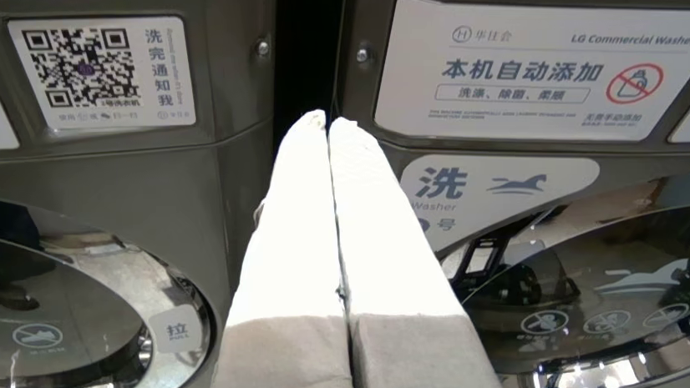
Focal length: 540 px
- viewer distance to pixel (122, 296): 535 millimeters
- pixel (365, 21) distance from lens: 337 millimeters
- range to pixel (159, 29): 304 millimeters
